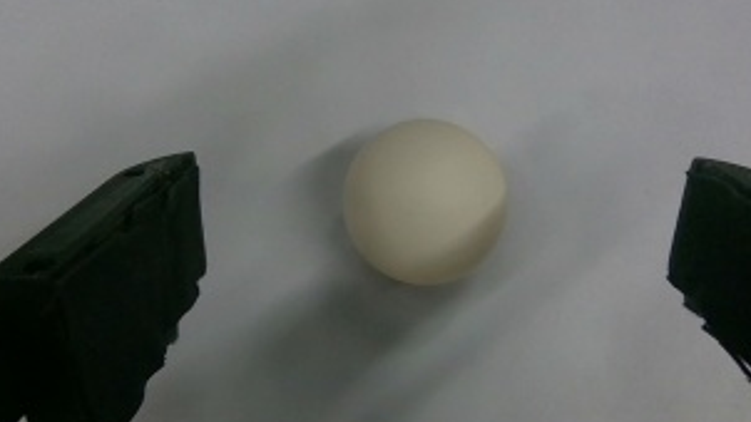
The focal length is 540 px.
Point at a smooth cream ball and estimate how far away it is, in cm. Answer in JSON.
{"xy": [426, 189], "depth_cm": 11.6}
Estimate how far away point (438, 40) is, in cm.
17.0
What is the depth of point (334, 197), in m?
0.151
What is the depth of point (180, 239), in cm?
8.8
